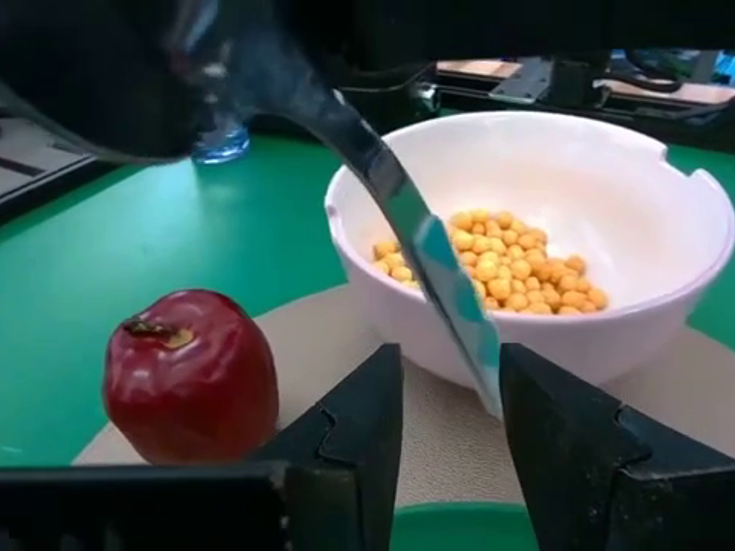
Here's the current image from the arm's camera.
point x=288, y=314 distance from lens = 31.4 centimeters
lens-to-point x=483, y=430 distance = 23.7 centimeters
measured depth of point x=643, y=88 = 50.8 centimeters
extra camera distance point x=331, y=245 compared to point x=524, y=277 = 11.0 centimeters
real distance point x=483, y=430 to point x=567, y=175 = 16.1 centimeters
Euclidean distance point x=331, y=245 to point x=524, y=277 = 15.8 centimeters
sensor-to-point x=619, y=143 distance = 26.8 centimeters
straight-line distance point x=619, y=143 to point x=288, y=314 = 21.9 centimeters
